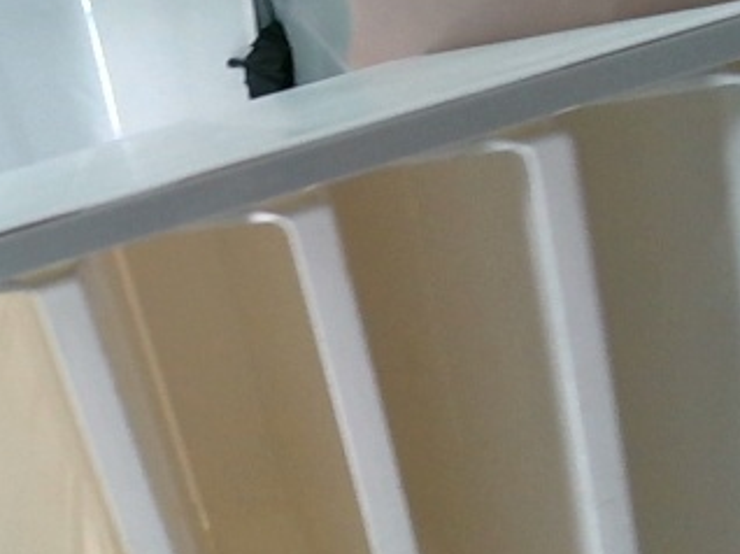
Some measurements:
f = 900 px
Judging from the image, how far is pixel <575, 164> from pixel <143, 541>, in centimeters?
15.2cm.
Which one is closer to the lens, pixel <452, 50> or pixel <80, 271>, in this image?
Pixel <80, 271>.
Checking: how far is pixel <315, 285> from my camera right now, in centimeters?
23.9cm.
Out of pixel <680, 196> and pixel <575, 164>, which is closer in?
Pixel <575, 164>.
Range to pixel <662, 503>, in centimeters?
33.9cm.
